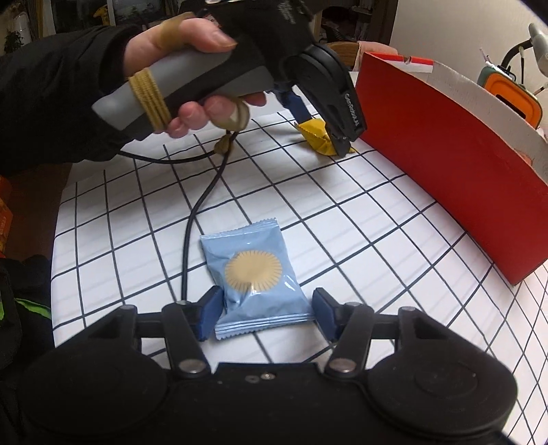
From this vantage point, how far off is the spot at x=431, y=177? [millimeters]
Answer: 224mm.
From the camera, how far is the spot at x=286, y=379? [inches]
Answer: 2.1in.
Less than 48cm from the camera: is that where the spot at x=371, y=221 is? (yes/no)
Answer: Yes.
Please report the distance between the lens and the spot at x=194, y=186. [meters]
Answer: 0.227m.
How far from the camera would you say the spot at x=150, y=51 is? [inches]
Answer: 4.6in.
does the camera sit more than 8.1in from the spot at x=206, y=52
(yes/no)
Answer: No.
